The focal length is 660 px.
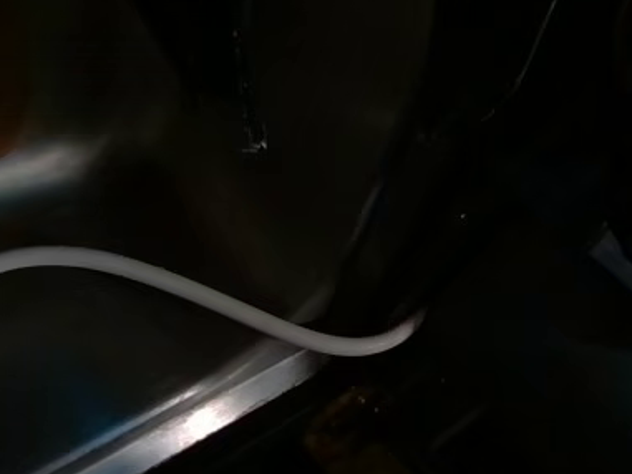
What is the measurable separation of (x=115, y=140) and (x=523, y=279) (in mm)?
261

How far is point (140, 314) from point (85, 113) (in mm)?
133

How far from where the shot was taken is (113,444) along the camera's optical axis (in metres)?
0.328

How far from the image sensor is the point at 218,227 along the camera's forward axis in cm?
38.9

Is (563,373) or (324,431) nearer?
(563,373)

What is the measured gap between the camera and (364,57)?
0.303 m

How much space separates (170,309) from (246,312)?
0.051 meters

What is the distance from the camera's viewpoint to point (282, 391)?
1.289 ft

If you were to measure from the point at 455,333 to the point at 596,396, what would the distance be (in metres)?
0.080

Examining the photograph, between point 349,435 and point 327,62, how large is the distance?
0.785 feet

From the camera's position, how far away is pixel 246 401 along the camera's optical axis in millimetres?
376

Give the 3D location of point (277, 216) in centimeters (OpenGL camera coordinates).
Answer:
(-2.3, 1.1, -37.0)

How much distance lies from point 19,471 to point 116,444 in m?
0.047

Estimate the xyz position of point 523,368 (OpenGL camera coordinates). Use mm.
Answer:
(110, -71, -362)

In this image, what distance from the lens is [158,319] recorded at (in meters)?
0.372

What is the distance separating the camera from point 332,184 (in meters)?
0.341

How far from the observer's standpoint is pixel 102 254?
35.0 cm

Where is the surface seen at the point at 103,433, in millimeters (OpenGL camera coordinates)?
(-108, -99, -328)

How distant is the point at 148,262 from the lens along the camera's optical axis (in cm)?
38.1

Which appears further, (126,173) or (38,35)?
(126,173)

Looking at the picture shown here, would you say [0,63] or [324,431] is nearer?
[0,63]
